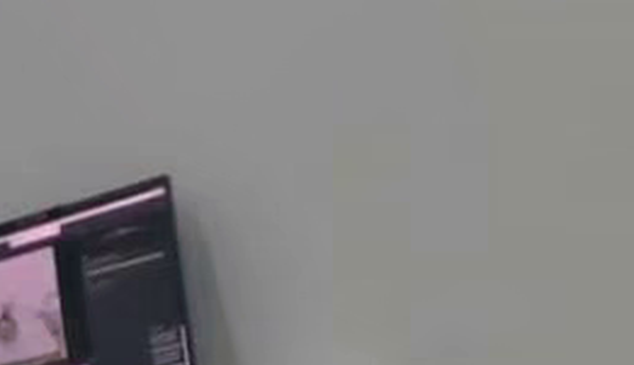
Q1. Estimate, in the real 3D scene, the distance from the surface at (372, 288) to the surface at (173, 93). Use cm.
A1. 30.4

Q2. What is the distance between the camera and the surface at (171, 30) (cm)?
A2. 91.1

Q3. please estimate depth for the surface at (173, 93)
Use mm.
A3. 906

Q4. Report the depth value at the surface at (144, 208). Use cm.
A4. 88.3

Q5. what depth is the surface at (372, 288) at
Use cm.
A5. 78.4

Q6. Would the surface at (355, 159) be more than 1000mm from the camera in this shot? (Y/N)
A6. N

